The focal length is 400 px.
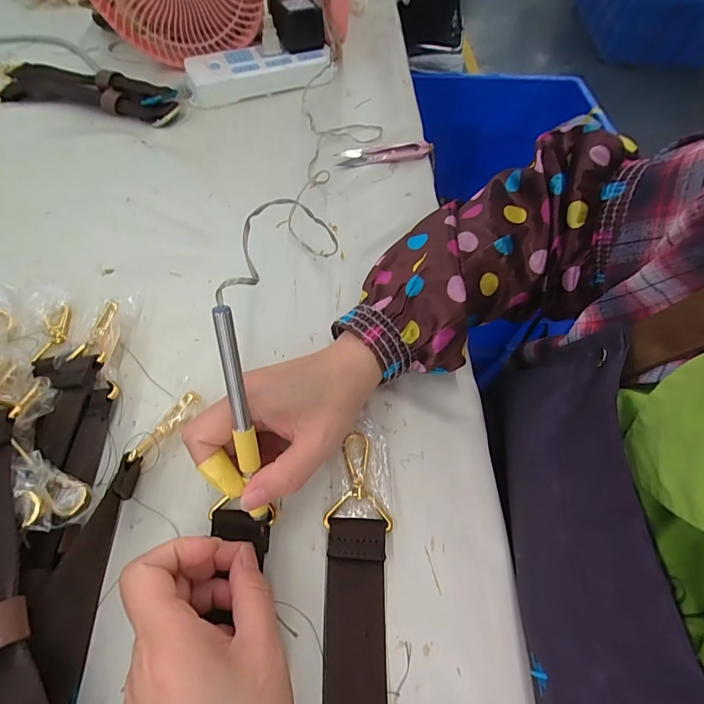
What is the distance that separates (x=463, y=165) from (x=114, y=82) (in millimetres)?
1053

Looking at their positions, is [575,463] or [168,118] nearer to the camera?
[575,463]

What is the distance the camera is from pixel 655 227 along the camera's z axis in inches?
9.32

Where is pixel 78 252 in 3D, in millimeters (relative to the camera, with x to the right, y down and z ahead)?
(-253, -92, 368)

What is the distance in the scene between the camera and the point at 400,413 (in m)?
0.29

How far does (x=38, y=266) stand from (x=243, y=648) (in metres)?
0.36

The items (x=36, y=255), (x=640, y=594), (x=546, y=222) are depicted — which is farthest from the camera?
(x=36, y=255)

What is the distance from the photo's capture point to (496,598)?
0.752ft

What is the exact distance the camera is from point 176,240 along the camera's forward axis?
377mm

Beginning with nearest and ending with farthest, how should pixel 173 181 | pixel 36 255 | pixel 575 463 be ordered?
1. pixel 575 463
2. pixel 36 255
3. pixel 173 181

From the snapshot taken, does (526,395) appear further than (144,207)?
No

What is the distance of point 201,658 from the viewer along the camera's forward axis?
164 millimetres

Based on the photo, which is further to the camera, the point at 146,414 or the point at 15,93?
the point at 15,93

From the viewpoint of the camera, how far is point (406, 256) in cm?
30.3

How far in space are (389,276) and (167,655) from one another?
0.802 ft

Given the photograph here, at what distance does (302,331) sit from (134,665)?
226mm

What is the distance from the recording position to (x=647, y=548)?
168mm

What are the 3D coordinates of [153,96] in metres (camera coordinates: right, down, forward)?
(-0.238, -0.306, 0.476)

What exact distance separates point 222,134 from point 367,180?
194 mm

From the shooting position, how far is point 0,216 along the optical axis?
1.297 ft

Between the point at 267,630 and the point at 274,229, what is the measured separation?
0.32 m

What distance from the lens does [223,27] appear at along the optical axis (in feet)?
1.72

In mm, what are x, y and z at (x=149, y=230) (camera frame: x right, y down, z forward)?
(-194, -117, 381)
